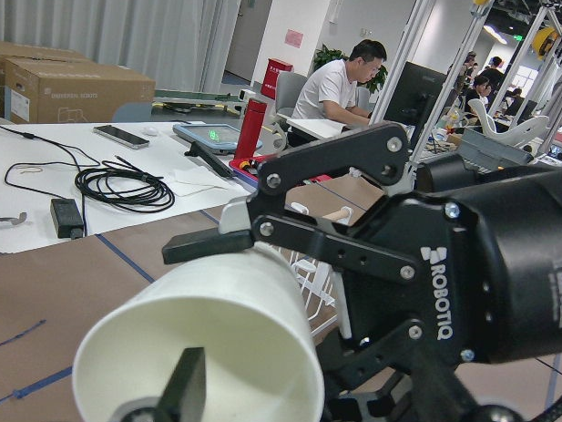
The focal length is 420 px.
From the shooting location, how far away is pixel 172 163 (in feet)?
4.181

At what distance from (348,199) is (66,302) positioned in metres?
0.834

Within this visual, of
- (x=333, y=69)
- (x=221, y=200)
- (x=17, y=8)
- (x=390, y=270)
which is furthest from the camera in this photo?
(x=17, y=8)

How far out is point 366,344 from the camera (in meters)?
0.174

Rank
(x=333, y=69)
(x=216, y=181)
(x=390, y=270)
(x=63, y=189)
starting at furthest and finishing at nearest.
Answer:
(x=333, y=69) → (x=216, y=181) → (x=63, y=189) → (x=390, y=270)

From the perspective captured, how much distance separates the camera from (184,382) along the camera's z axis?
12.4 cm

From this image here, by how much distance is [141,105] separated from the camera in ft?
10.324

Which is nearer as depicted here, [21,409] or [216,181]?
[21,409]

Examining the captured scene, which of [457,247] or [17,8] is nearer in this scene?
[457,247]

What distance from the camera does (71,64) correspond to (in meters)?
2.894

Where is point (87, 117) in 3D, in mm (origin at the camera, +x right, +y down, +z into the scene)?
(-1288, -626, 2811)

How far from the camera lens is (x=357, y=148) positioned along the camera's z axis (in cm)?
16.1

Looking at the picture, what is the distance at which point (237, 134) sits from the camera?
5.315 ft

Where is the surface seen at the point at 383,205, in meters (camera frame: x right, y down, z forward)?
(0.042, -0.002, 0.173)

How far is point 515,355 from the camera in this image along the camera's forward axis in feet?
0.515

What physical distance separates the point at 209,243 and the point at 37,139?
1176mm

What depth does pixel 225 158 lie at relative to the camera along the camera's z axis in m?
1.440

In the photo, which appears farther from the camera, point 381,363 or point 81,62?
point 81,62

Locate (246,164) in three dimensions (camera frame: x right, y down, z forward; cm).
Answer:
(-11.1, -15.0, 135.5)

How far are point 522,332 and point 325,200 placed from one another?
1.020 metres

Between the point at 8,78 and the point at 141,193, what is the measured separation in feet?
7.204

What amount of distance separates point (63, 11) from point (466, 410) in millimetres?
3819

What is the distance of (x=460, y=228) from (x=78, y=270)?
601 millimetres
